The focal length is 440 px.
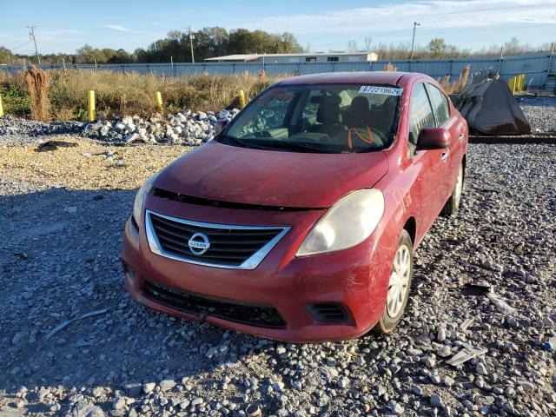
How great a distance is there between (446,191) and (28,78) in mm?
13227

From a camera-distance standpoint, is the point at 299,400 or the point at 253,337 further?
the point at 253,337

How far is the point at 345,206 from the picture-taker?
255 cm

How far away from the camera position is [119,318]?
10.6ft

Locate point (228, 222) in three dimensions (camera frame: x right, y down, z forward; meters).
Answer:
(-0.28, 0.08, 2.47)

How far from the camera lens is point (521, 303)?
3.37 metres

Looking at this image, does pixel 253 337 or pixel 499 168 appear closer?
pixel 253 337

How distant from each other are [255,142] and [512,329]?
92.1 inches

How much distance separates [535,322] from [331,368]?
5.12 ft

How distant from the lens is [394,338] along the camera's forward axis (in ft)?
9.64

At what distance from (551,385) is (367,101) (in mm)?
2401

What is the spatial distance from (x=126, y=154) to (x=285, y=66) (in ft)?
81.5

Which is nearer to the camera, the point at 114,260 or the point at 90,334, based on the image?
the point at 90,334

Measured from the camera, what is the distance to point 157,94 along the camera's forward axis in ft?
46.6

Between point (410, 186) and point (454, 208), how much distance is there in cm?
253

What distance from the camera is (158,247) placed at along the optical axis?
2.67 m

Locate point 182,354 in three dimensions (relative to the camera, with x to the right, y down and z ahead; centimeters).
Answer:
(-62, 93, 283)

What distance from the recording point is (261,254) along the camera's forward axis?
240 cm

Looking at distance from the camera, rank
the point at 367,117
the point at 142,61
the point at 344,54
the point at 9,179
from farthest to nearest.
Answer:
the point at 142,61 → the point at 344,54 → the point at 9,179 → the point at 367,117

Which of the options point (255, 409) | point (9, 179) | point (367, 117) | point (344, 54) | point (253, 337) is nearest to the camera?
point (255, 409)

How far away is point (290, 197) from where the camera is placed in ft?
8.47

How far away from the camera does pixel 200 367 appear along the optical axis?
2.71 m

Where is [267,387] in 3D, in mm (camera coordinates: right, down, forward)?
(-62, 1024, 2516)
